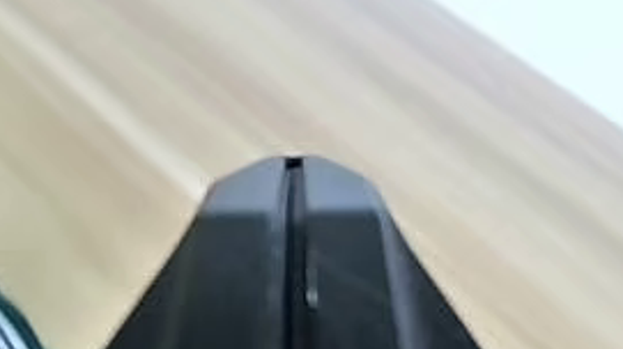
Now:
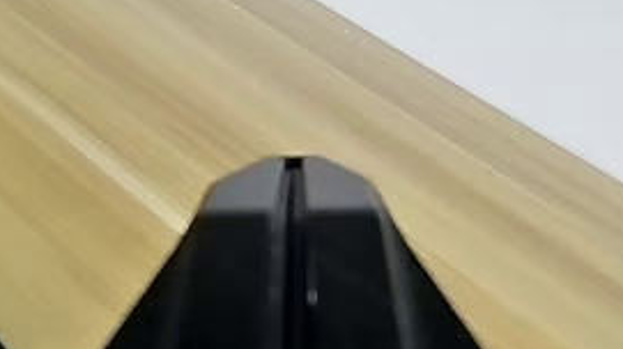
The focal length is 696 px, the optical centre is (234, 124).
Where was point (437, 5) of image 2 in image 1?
out of view
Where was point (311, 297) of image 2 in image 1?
on the gripper
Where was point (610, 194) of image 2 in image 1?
out of view
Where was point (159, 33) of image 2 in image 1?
out of view
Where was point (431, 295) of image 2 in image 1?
on the gripper
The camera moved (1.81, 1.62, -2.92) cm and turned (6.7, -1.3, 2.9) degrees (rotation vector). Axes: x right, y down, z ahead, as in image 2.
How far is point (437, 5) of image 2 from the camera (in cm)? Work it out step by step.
Match in image 1: out of view, so can't triangulate
Depth by eye ≈ 63.1 cm
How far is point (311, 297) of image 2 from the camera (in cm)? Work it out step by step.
Match in image 1: it moves with the camera, so can't triangulate
Depth by eye ≈ 6.7 cm
